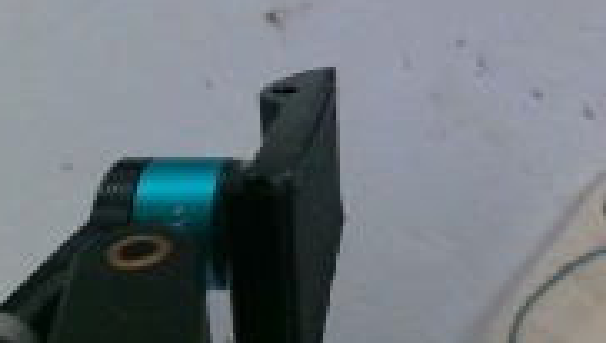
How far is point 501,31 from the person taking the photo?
0.193 m

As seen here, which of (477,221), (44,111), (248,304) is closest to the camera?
(248,304)

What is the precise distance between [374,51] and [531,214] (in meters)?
0.060

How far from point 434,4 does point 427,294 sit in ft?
0.278

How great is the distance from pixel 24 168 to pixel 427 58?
102 millimetres

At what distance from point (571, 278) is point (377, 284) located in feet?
0.138

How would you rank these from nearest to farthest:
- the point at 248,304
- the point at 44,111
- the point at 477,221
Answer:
the point at 248,304
the point at 477,221
the point at 44,111

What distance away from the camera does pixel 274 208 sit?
75 millimetres

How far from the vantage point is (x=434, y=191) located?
6.67 inches

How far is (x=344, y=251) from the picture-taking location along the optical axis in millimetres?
164

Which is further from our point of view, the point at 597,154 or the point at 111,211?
the point at 597,154

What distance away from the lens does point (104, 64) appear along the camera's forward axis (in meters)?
0.193

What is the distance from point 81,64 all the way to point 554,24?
12.8cm

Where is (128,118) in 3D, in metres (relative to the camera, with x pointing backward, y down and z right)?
(-0.184, -0.014, -0.042)

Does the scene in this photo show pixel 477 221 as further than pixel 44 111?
No

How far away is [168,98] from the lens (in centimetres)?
18.7

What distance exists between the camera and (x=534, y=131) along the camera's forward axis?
176 mm

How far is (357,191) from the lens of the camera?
0.171 m

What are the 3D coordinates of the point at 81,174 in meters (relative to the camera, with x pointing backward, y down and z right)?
(-0.177, 0.000, -0.050)

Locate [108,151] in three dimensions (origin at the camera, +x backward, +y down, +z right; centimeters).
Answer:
(-18.0, -0.5, -4.5)

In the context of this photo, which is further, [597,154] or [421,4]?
[421,4]

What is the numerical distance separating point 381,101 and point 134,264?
121mm

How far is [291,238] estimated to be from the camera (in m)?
0.077
